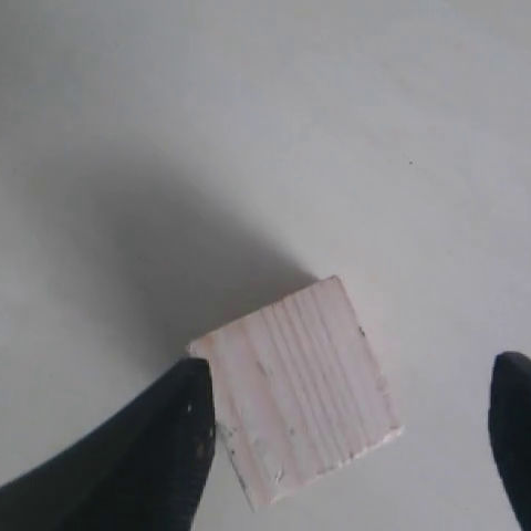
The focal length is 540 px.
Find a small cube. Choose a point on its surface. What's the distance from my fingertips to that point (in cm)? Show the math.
Where the fingertips would meet: at (352, 397), depth: about 12.0 cm
Small cube: at (304, 404), depth: about 15.7 cm
Ahead = object depth - fingertip depth = 15.7 - 12.0 = 3.7 cm
Right of the fingertips: about -1.3 cm
Down from the fingertips: about 1.2 cm
Distance = sqrt(ahead^2 + right^2 + down^2) = sqrt(3.7^2 + (-1.3)^2 + 1.2^2) = 4.1 cm
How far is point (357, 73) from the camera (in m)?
0.23
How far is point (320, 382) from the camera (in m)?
0.16
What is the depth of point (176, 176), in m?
0.21
